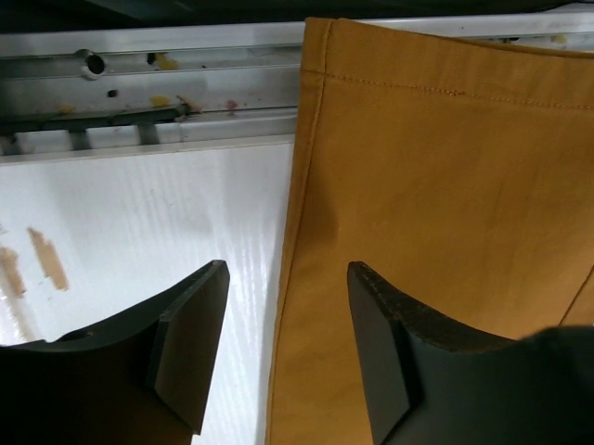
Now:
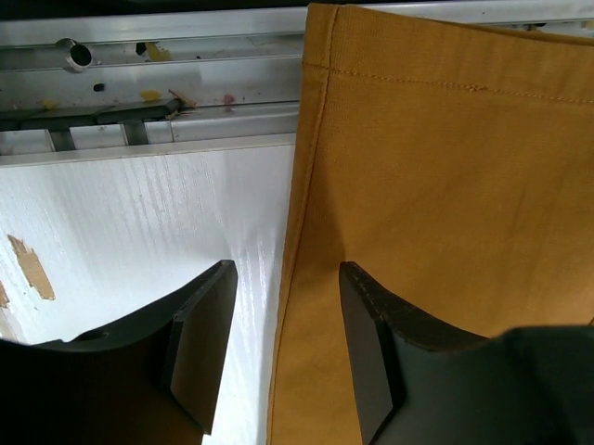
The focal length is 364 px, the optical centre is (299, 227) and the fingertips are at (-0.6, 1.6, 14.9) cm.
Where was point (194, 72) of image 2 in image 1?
[200, 80]
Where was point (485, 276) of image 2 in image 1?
[469, 265]
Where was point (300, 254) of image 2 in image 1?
[299, 244]
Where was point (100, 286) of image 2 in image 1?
[112, 276]
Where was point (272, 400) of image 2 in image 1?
[272, 387]
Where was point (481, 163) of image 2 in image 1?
[463, 160]
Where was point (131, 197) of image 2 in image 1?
[143, 192]
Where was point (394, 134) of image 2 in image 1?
[383, 134]
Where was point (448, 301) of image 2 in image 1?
[435, 289]
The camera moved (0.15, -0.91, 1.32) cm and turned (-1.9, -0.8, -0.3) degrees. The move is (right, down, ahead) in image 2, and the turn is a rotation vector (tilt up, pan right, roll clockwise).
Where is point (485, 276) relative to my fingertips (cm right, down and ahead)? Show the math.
In image 1: (469, 265)
Lens distortion: small
With the camera's turn undone = (469, 265) rotated by (1.9, 0.8, 0.3) degrees = (475, 254)
Shift in y = 254 - 276 = -22 px
Pixels from centre = 254 - 227 = 27 px
Depth = (focal length * move down - pixels from centre * move ahead) / shift = (364 * (-0.91) - 27 * 1.32) / (-22) = (-331.24 - 35.64) / (-22) = -366.88 / (-22) = 16.7 cm
Right of the camera = (x - centre x) * depth / focal length = (485 - 299) * 16.7 / 364 = 8.5 cm
Down from the camera = (y - centre y) * depth / focal length = (276 - 227) * 16.7 / 364 = 2.2 cm
From the fingertips = (right, down, depth) - fingertips = (8.5, 2.2, 16.7) - (-0.6, 1.6, 14.9) = (9.1, 0.6, 1.8) cm
If I closed now, would that point be between the fingertips? no
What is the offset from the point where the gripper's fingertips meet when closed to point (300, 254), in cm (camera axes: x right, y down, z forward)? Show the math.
In image 1: (299, 244)
Lens distortion: small
With the camera's turn undone = (299, 244) rotated by (1.9, 0.8, 0.3) degrees = (304, 232)
Shift in y = 232 - 254 = -22 px
Pixels from centre = 232 - 227 = 5 px
Depth = (focal length * move down - pixels from centre * move ahead) / shift = (364 * (-0.91) - 5 * 1.32) / (-22) = (-331.24 - 6.6) / (-22) = -337.84 / (-22) = 15.4 cm
Right of the camera = (x - centre x) * depth / focal length = (300 - 299) * 15.4 / 364 = 0.0 cm
Down from the camera = (y - centre y) * depth / focal length = (254 - 227) * 15.4 / 364 = 1.1 cm
From the fingertips = (right, down, depth) - fingertips = (0.0, 1.1, 15.4) - (-0.6, 1.6, 14.9) = (0.6, -0.5, 0.5) cm
If I closed now, would that point be between the fingertips? maybe
